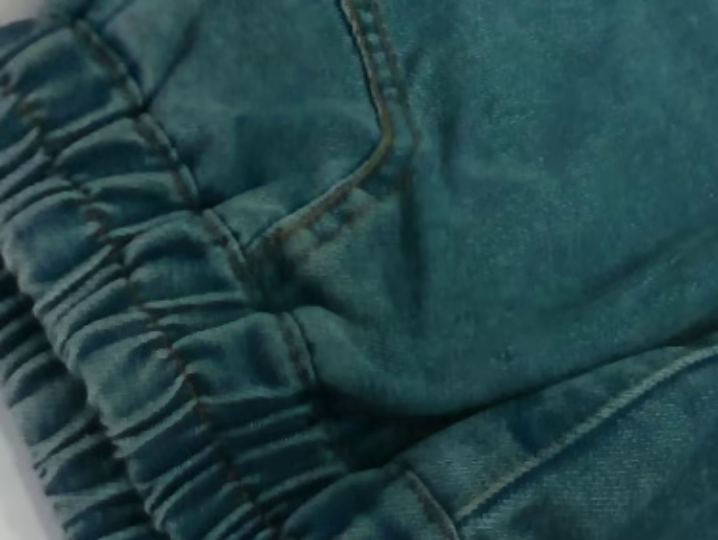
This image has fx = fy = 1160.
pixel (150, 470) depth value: 20.8cm
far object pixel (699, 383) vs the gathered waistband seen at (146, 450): pixel (699, 383)
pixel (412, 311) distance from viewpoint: 24.1cm
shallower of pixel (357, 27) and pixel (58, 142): pixel (58, 142)
